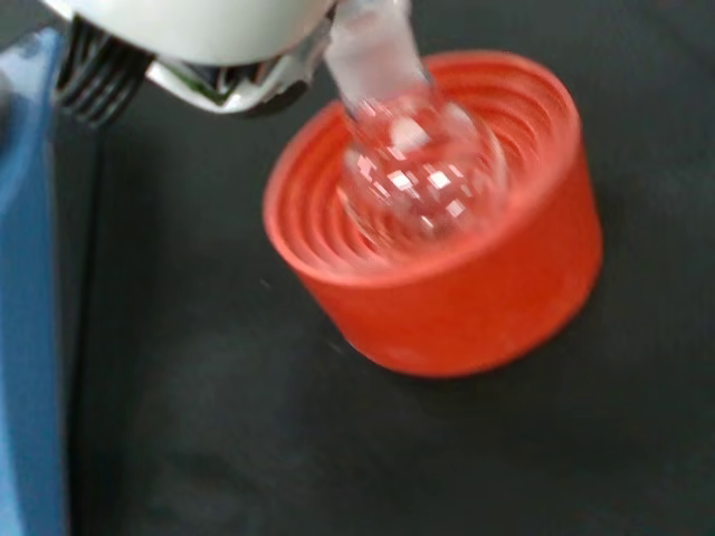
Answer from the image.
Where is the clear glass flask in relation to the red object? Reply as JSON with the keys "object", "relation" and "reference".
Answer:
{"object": "clear glass flask", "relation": "in", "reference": "red object"}
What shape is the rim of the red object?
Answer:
Round, like a ring
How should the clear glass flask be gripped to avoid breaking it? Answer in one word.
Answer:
Gently
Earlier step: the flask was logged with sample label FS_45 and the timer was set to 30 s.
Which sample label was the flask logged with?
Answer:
The flask was logged with sample label FS_45.
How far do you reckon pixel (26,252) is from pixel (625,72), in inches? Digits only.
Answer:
9.1
